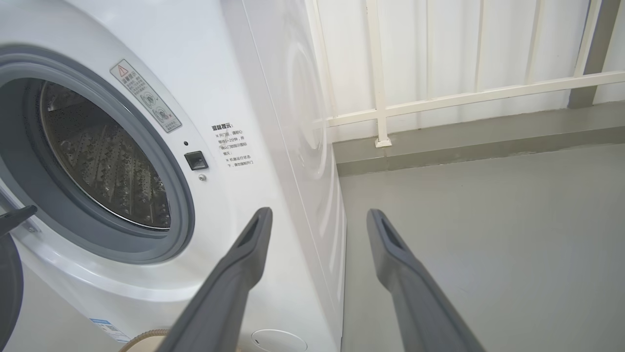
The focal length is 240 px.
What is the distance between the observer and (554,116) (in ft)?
3.21

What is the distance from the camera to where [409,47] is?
36.47 inches

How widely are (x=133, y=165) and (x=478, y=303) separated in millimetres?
864

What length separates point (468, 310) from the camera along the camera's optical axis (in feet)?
1.61

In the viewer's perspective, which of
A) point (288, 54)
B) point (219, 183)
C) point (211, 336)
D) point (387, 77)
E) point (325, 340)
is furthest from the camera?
point (387, 77)

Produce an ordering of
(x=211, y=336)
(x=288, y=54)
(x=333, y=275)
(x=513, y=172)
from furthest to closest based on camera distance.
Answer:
(x=513, y=172) → (x=333, y=275) → (x=288, y=54) → (x=211, y=336)

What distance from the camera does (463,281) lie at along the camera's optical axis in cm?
55.1

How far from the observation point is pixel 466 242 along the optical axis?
2.110 ft

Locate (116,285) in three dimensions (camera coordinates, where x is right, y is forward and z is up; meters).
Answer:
(-0.368, 0.439, -0.203)

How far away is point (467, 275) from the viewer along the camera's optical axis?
56.0cm

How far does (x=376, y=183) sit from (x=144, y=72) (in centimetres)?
88.7

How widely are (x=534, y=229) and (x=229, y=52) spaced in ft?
2.70

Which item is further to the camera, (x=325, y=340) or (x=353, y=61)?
(x=353, y=61)

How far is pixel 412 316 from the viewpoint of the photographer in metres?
0.06

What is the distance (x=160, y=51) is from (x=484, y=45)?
107.8 cm

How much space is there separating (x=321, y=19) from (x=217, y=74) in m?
0.89

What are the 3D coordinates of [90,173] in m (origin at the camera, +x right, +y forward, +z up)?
(-0.464, 0.487, 0.009)

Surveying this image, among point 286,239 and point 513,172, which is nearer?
point 286,239

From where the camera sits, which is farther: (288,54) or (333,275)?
(333,275)

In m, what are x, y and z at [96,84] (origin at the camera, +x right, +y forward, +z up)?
(-0.228, 0.244, 0.099)

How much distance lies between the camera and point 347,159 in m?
1.07

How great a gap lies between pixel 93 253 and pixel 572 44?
1.54 meters

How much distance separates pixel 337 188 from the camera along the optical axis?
0.67 meters
